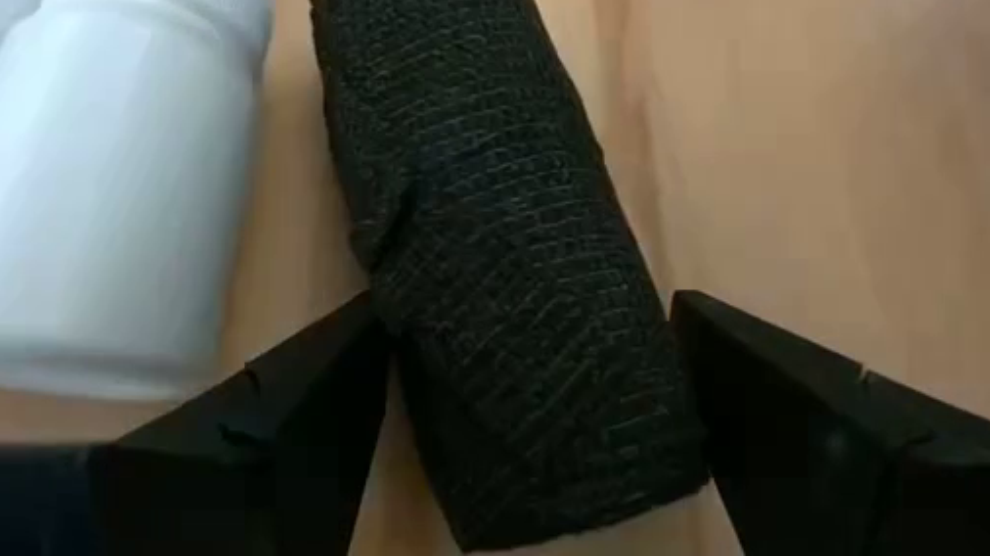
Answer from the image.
[request] If the arm must stay on the far side of the black bandage roll from the white bottle at (83, 165), which side of the black bandage roll should it be on, right or left?
[reply] right
[request] From the camera's view, which side of the gripper, right or left, is the same side the white bottle at (83, 165) is on?
[reply] left
